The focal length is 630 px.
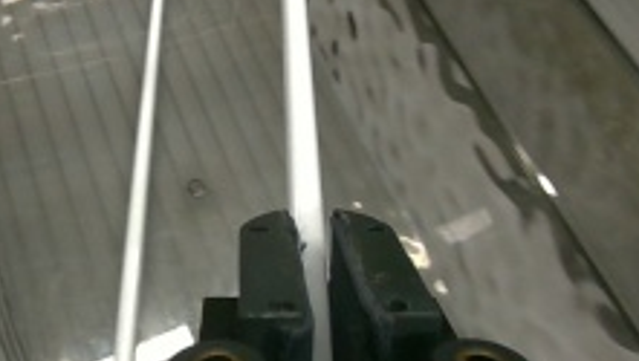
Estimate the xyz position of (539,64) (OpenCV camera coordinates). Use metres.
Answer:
(0.081, -0.042, 0.244)

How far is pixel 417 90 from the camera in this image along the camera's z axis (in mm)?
221

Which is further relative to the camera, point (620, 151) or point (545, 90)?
point (545, 90)

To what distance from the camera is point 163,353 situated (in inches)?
8.12

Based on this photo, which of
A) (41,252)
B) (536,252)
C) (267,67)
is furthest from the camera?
(267,67)

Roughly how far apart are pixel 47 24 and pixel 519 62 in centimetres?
19.4

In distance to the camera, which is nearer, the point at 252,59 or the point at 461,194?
the point at 461,194

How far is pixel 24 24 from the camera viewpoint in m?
0.261

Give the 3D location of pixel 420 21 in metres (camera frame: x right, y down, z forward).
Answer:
(0.032, -0.051, 0.209)

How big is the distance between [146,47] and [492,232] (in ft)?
0.527

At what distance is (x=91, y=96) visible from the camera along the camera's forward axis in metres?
0.250

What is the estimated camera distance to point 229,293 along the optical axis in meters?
0.222

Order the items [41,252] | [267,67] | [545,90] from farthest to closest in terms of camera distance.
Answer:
[267,67]
[545,90]
[41,252]

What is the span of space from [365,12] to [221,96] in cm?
6.8

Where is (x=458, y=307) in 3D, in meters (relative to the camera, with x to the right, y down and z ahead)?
(0.050, 0.047, 0.234)

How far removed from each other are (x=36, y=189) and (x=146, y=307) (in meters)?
0.063

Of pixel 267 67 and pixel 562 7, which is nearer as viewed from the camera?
pixel 562 7

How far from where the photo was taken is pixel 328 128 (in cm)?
26.5

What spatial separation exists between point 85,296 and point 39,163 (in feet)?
0.188

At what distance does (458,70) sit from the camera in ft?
0.651

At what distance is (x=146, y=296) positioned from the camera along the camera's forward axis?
0.214 m

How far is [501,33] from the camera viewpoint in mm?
257

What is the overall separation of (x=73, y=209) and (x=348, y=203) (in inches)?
4.13
